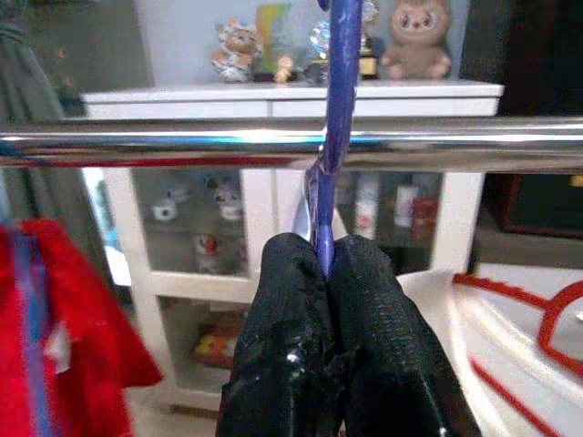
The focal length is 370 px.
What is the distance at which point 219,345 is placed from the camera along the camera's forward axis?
103.3 centimetres

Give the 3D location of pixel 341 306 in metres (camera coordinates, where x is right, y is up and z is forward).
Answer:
(0.009, -0.017, 0.070)

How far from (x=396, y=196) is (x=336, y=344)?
71.2 centimetres

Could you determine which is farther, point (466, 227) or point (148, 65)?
point (148, 65)

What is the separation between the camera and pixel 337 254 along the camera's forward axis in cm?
8.6

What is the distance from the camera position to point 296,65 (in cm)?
92.1

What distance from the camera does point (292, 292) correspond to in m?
0.07

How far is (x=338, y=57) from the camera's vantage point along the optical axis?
0.07 m

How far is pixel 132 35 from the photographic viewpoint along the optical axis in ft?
3.40

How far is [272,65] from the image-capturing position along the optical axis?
3.077 ft

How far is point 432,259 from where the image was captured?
2.410 ft

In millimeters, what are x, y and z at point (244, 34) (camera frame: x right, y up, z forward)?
(-122, 460, 926)

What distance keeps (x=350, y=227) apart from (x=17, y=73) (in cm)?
102.9

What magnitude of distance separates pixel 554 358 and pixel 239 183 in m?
0.74

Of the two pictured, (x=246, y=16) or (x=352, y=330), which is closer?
(x=352, y=330)

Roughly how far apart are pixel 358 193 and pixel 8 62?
1.02 m

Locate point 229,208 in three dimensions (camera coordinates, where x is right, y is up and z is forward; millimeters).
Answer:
(-151, 18, 871)

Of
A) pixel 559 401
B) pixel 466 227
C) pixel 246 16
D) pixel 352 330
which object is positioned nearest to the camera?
pixel 352 330

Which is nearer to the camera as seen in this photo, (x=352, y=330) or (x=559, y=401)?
(x=352, y=330)

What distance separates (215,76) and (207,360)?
31.42 inches

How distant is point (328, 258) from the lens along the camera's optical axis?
8.5 centimetres

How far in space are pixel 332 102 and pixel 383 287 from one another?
0.126ft

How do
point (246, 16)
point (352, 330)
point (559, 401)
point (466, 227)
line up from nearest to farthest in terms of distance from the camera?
point (352, 330) → point (559, 401) → point (466, 227) → point (246, 16)
